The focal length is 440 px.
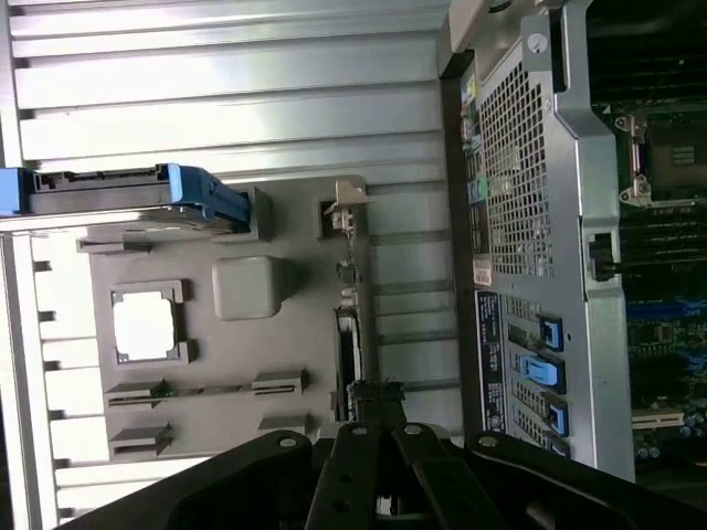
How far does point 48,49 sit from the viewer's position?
1.115ft

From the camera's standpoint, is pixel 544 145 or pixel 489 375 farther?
pixel 489 375

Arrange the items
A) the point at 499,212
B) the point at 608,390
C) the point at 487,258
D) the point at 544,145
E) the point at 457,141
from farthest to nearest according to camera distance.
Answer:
1. the point at 457,141
2. the point at 487,258
3. the point at 499,212
4. the point at 544,145
5. the point at 608,390

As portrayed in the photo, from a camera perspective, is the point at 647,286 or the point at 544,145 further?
the point at 647,286

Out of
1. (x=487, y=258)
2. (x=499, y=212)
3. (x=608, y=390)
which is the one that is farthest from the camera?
(x=487, y=258)

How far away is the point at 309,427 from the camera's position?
13.06 inches

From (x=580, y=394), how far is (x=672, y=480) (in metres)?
0.21

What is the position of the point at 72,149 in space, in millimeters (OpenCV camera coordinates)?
(-223, -96, 343)

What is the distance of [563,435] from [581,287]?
0.07 metres

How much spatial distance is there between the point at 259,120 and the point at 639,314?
33.0 centimetres

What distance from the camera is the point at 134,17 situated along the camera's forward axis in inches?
13.36

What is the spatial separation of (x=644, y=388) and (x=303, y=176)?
31.0 cm

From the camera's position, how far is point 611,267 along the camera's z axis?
17.7 centimetres

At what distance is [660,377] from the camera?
0.33 m

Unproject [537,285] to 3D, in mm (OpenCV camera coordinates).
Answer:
(95, 8, 223)

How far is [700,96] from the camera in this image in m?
0.33

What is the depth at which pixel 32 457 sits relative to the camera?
1.148ft

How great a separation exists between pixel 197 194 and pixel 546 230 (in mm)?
163

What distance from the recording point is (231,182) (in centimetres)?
34.3

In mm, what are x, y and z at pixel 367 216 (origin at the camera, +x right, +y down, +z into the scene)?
(12, -42, 342)

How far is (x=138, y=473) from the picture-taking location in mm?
349

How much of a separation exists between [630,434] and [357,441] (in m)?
0.14
